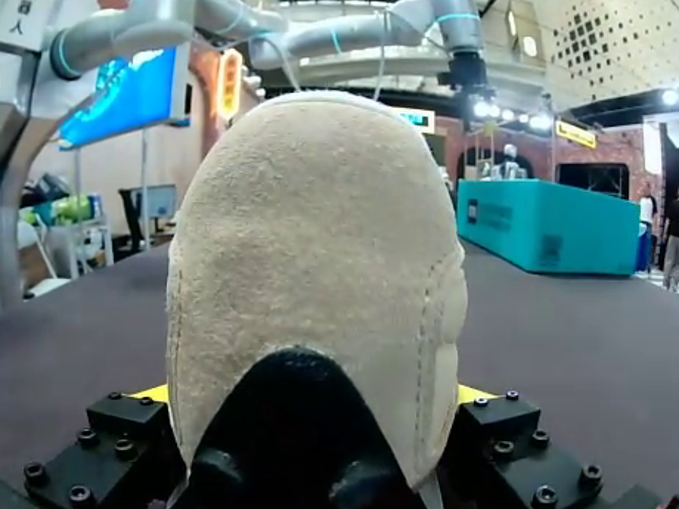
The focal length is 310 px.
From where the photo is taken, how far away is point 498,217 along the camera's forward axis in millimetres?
528

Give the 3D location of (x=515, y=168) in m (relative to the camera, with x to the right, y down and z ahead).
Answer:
(2.717, -1.321, 4.102)

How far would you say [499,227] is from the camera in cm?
52.3

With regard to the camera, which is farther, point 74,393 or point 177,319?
point 74,393

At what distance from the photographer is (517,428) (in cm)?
6.5

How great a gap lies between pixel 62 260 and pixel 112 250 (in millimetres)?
476

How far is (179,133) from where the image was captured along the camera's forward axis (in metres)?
3.99

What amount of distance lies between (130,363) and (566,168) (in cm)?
665.7

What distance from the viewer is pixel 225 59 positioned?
172.63 inches

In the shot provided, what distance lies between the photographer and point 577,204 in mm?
387

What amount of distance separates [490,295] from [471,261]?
171 mm

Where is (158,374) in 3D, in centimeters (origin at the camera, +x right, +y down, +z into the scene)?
(-10.7, 7.1, 15.3)

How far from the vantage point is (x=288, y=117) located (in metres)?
0.06

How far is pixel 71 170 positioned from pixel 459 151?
6.67 m

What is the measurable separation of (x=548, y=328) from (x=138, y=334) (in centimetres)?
34.5

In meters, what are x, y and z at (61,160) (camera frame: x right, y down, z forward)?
(-2.291, -0.836, 1.729)

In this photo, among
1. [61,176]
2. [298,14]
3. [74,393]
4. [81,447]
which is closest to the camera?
[81,447]

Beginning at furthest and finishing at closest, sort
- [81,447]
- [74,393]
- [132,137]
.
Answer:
[132,137] → [74,393] → [81,447]

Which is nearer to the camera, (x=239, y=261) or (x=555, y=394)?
(x=239, y=261)

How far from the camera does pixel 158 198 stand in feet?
8.28

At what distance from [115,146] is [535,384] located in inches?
148.05

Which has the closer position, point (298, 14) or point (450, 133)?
point (298, 14)

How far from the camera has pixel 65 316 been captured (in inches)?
7.90
